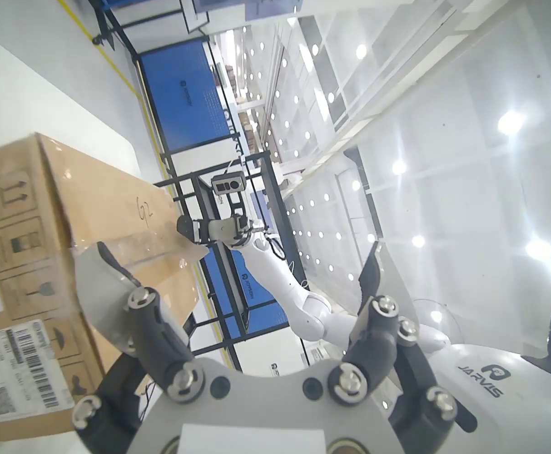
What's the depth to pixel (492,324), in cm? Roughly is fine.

~384 cm

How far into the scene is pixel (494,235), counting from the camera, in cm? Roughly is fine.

~373 cm

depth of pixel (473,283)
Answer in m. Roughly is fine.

~4.10 m

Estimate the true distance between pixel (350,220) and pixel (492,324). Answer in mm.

~3479 mm

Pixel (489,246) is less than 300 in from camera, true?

yes

